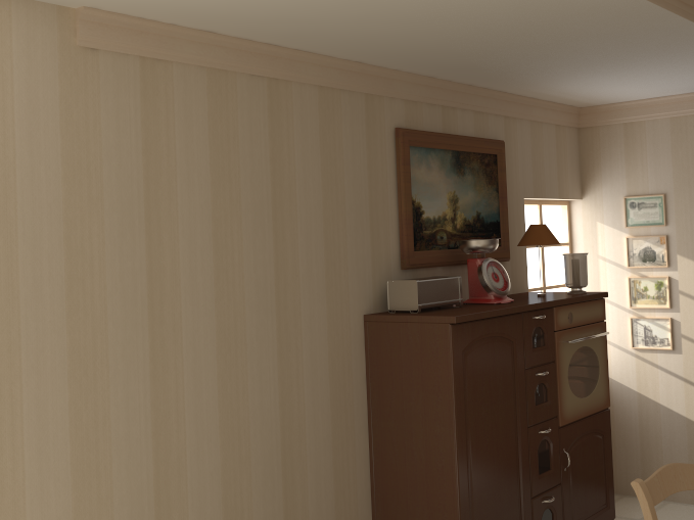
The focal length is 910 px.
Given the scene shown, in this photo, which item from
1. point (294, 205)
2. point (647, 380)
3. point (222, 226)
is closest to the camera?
point (222, 226)

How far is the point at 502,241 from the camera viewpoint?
503 centimetres

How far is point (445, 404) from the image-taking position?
387 cm

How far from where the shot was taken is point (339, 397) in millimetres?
4021

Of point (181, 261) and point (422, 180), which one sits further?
point (422, 180)

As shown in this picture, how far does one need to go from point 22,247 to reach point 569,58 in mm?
2576

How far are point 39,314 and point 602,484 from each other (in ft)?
10.6

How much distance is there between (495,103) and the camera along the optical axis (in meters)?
5.04

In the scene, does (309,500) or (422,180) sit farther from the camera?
(422,180)

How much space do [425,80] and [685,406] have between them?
2641 mm

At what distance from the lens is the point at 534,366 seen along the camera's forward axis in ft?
14.3

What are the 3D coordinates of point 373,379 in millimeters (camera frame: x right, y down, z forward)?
(122, 538, 4127)

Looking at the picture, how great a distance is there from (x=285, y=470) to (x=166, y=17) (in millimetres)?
1841

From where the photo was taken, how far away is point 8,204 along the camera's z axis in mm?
2877

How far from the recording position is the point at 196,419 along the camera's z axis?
11.2 feet

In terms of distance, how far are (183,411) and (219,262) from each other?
57 centimetres

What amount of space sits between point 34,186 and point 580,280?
3.00m

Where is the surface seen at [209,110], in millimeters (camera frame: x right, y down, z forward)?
(-527, -573, 3486)

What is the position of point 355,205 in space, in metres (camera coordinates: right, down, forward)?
(0.04, -0.25, 4.13)

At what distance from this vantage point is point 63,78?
9.92 feet

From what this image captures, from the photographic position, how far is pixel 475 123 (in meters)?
4.91

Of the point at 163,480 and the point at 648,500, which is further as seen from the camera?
the point at 163,480

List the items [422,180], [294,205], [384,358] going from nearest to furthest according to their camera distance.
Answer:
[294,205], [384,358], [422,180]
